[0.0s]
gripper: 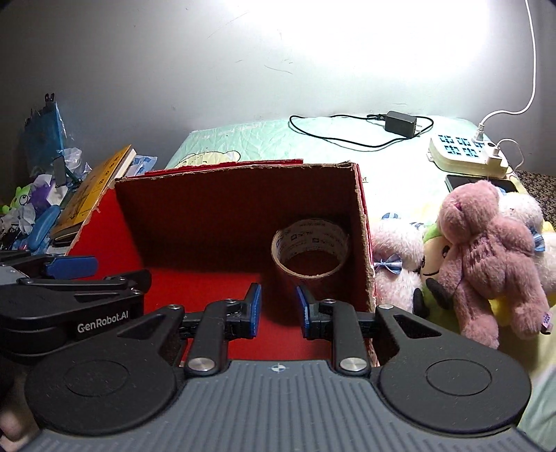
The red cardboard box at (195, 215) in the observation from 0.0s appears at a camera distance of 31 centimetres.
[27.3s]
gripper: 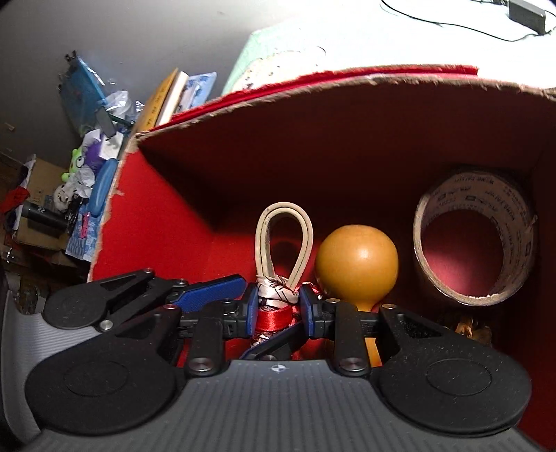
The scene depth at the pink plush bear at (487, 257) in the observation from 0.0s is 16 centimetres.
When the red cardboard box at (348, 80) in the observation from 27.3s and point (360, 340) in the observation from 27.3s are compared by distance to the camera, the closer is point (360, 340) in the observation from 27.3s.
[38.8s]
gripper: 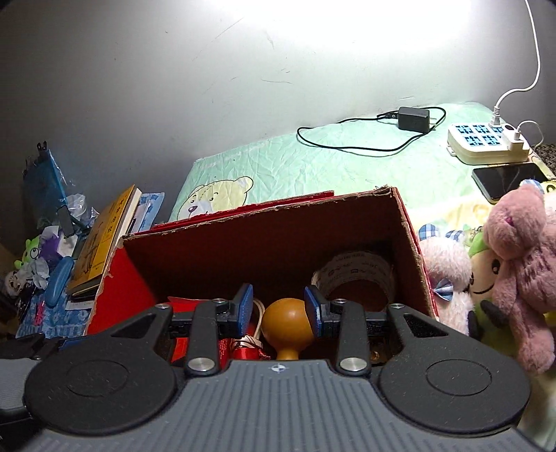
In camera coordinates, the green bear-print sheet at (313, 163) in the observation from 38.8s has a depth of 47 centimetres.
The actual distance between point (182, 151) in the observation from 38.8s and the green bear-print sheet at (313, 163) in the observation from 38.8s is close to 34 centimetres.
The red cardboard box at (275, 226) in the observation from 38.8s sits 23 centimetres from the camera.
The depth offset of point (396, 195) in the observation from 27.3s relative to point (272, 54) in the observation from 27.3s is -17 centimetres.
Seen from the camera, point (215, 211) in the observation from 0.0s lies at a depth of 30 centimetres.
